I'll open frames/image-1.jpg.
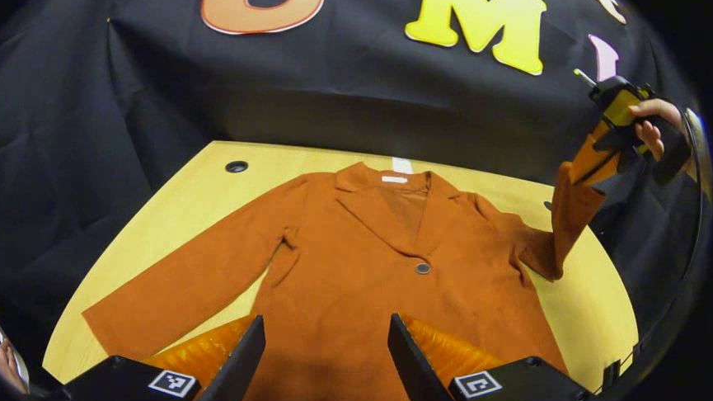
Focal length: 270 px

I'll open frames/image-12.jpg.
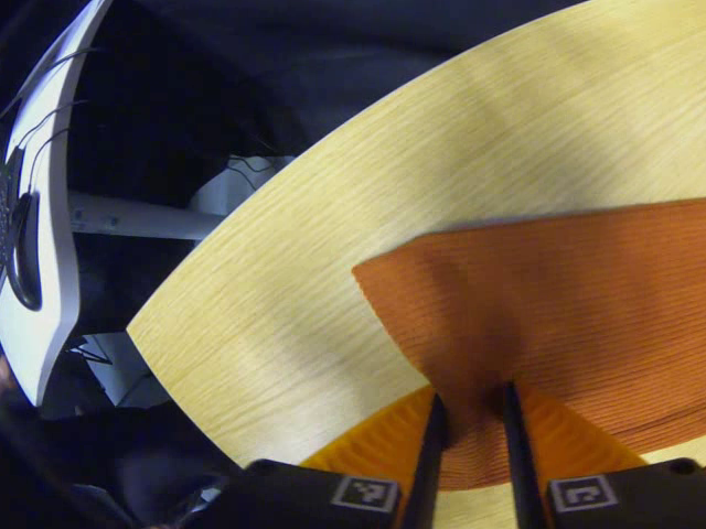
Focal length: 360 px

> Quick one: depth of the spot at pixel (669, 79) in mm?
Approximately 89 millimeters.
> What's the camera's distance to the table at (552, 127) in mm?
Roughly 110 millimeters.
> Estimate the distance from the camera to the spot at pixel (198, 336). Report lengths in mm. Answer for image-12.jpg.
161 millimeters.
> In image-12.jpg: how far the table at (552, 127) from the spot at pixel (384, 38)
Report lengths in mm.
About 584 millimeters.
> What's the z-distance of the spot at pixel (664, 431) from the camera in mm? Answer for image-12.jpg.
100 millimeters or so.
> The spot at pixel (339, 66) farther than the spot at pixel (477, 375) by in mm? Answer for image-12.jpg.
By about 542 millimeters.
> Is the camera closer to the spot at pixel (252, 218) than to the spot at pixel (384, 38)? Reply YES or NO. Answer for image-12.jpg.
YES
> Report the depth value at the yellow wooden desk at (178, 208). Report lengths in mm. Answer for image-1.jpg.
Close to 412 millimeters.
